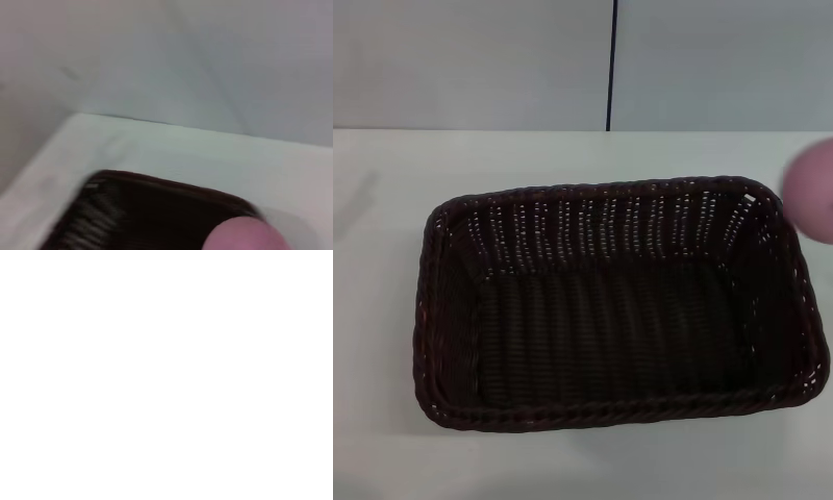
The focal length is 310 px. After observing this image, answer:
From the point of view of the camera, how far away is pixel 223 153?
54.1 cm

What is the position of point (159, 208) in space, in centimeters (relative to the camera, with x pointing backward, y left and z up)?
(-45.8, 1.5, -11.9)

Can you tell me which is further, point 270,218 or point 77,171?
point 77,171

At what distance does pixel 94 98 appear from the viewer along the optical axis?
0.72 meters

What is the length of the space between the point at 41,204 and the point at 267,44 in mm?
555

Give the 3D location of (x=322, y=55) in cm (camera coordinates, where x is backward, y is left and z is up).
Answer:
(-32.9, -15.7, 7.3)

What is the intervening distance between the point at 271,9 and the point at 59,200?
0.54 m

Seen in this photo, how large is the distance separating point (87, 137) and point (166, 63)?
1.243 ft

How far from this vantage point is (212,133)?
582mm

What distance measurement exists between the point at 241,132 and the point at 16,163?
742mm

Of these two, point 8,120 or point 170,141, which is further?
point 8,120

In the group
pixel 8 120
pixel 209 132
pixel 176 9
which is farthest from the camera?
pixel 8 120

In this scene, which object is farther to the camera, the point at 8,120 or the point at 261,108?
the point at 8,120

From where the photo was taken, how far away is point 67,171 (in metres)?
0.71

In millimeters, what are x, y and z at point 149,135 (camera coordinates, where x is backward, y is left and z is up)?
(-663, 44, -20)

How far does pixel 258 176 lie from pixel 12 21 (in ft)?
1.76

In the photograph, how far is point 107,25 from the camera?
47.2 centimetres

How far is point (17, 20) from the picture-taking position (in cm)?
60.5

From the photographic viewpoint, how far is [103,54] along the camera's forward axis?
0.55 meters

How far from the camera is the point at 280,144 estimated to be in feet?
1.64

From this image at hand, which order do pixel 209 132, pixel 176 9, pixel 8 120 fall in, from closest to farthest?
pixel 176 9 → pixel 209 132 → pixel 8 120

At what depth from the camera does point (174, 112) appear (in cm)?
59.4

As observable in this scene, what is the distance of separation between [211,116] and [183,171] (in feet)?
0.35
